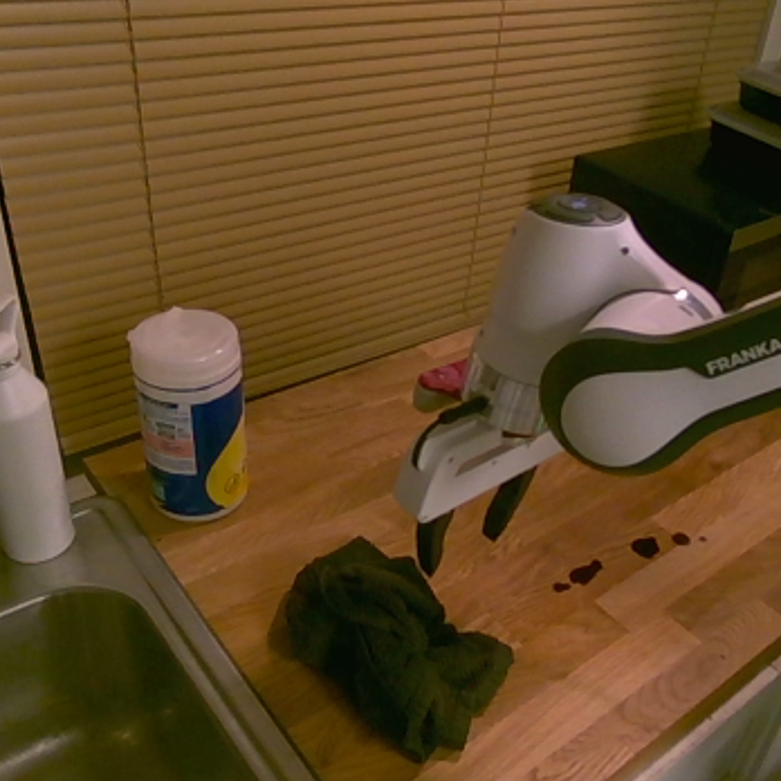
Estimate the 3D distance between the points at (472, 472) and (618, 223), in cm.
22.6
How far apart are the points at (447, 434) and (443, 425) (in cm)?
1.4
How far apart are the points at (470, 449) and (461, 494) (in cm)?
5.1
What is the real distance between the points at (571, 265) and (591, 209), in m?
0.05
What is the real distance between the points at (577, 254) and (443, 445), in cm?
17.4
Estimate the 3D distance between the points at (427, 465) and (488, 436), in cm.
5.4
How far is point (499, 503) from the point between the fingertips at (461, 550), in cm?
5.6
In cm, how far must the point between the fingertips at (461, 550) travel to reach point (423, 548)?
5.6
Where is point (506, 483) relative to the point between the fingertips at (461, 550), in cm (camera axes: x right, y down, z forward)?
4.1, -6.3, -0.6
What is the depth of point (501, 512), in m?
0.84
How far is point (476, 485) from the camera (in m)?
0.73
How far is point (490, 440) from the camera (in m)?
0.70
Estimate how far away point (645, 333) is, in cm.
56.3
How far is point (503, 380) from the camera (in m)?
0.68
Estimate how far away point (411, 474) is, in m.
0.69
